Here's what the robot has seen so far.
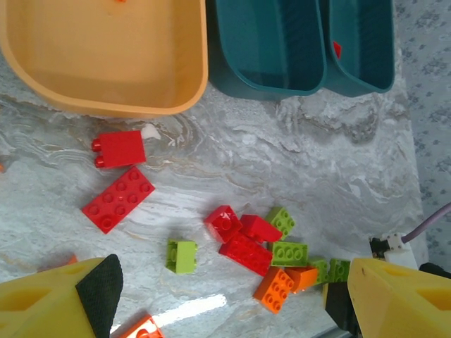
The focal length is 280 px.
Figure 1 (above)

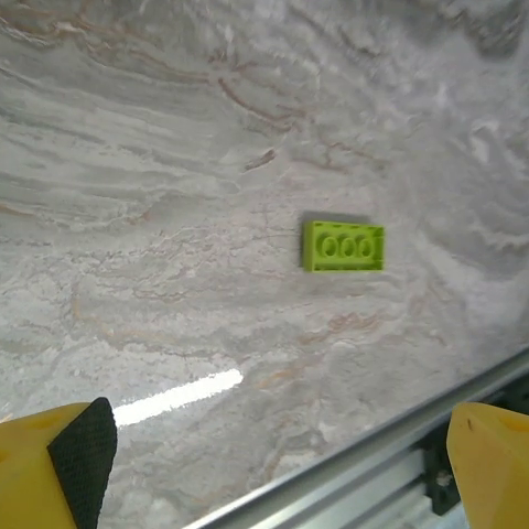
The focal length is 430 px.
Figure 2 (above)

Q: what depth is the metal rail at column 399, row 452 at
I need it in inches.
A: 13.2
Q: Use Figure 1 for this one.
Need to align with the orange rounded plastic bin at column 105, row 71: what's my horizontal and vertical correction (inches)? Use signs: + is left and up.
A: [5.2, 1.6]
